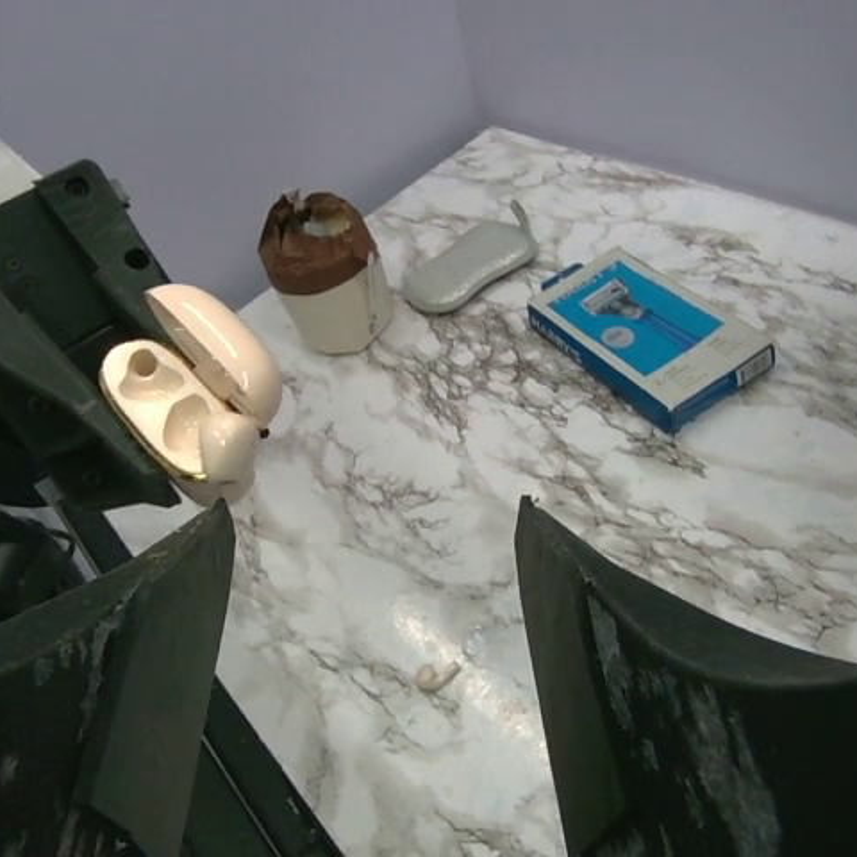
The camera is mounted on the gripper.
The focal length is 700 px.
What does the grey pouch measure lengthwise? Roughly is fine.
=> Approx. 0.16 m
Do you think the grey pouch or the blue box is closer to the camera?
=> The blue box
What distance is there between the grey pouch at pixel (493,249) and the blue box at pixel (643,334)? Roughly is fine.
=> Approx. 0.22 m
